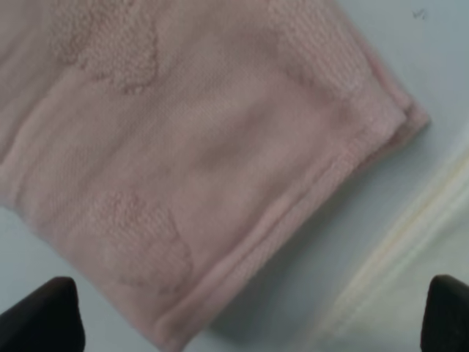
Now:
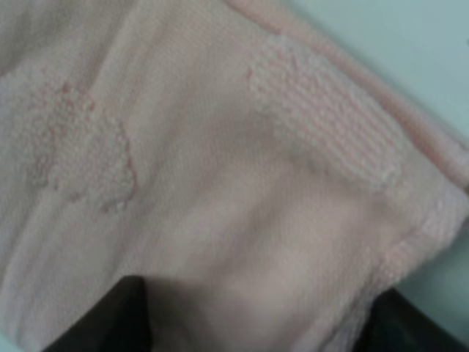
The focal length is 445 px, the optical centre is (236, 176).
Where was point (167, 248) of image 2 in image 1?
[173, 132]
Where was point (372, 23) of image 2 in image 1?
out of view
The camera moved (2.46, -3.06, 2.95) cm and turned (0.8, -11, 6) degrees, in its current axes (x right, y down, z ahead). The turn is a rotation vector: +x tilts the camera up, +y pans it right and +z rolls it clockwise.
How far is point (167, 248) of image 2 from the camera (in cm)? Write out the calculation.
In image 1: (173, 132)
Lens distortion: small
With the camera's turn undone = (173, 132) rotated by (-0.8, 11, -6) degrees = (255, 141)
Parallax in y = 141 − 248 = -107 px
Pixels from centre = 141 − 176 = -35 px
Depth = (focal length × move down − pixels from centre × move ahead) ÷ parallax = (445 × (-3.06) − (-35) × 2.95) ÷ (-107) = (-1361.7 − (-103.25)) ÷ (-107) = -1258.45 ÷ (-107) = 11.8 cm
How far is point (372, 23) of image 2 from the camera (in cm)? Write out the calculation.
In image 1: out of view, so can't triangulate
Depth ≈ 9.8 cm
